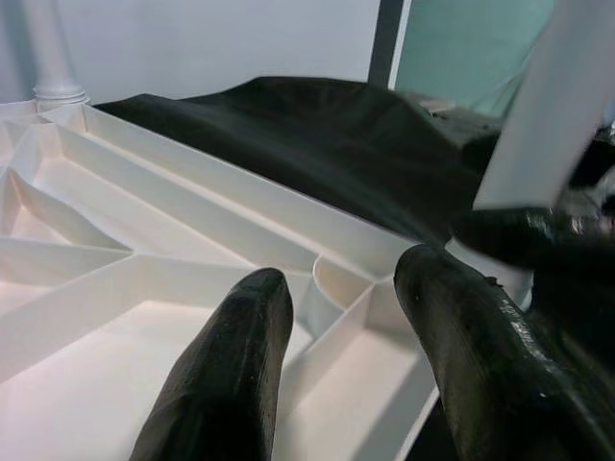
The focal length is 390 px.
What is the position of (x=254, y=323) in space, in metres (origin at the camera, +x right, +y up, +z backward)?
(-0.010, -0.017, -0.070)

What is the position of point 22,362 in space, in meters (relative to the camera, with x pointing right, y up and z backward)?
(-0.124, -0.057, -0.166)

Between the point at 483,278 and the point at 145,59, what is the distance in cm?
57.6

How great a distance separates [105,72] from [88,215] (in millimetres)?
324

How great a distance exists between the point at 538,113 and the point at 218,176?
0.217 m

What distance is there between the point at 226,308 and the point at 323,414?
94 millimetres

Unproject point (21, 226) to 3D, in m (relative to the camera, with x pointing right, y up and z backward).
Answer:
(-0.185, 0.002, -0.248)

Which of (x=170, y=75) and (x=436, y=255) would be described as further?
(x=170, y=75)

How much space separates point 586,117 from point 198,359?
0.156m

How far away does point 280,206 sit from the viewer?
27.0cm

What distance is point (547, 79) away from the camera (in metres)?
0.143

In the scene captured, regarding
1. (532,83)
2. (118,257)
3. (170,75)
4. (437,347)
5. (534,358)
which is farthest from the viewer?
(170,75)

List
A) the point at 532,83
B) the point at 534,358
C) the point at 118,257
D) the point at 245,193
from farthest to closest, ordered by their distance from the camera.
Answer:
the point at 245,193, the point at 118,257, the point at 532,83, the point at 534,358

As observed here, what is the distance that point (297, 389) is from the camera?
15.1 cm

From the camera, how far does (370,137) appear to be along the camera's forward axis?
1.498 ft

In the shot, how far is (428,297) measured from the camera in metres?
0.080

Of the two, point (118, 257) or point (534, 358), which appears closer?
point (534, 358)

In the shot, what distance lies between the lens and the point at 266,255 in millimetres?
234

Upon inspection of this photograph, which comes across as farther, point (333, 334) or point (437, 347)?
point (333, 334)

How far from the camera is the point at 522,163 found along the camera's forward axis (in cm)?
15.7

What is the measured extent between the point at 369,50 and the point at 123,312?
0.758 metres

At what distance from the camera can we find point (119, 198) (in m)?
0.294

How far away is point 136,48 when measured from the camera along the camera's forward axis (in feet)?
1.700
